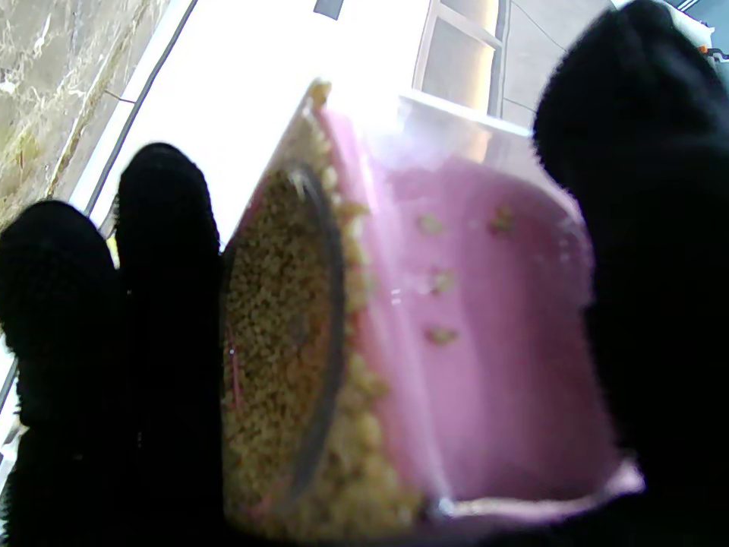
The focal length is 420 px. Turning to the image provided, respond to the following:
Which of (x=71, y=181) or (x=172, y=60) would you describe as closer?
(x=71, y=181)

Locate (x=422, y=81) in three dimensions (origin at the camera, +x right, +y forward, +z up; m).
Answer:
(0.082, 0.622, 0.280)

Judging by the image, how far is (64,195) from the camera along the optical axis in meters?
0.403

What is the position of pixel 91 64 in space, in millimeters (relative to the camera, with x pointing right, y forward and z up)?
(-263, 365, 202)

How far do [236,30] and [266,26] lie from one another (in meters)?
0.042

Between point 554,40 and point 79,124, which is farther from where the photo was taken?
point 554,40

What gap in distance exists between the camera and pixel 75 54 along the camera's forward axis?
1.074 feet

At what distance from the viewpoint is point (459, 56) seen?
25.98 inches

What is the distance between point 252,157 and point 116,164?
6.32 inches

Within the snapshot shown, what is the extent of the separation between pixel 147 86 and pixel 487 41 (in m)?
0.522

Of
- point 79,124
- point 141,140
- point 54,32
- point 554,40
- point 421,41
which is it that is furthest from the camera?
point 554,40

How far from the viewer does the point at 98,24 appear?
13.83 inches

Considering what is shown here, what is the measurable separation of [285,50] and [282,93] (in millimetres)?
70

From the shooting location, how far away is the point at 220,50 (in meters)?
0.529

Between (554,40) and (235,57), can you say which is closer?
(235,57)

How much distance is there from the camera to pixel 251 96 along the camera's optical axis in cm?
52.5

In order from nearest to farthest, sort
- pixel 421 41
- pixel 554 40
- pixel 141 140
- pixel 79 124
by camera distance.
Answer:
pixel 79 124
pixel 141 140
pixel 421 41
pixel 554 40

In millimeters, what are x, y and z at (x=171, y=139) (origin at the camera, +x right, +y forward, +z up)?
(-236, 481, 165)

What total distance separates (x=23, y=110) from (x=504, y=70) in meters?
0.656

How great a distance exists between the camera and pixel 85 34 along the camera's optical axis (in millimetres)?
333

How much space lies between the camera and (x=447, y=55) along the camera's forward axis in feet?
2.139

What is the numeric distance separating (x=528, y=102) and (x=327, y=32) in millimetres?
333

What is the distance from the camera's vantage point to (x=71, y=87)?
34.1 centimetres
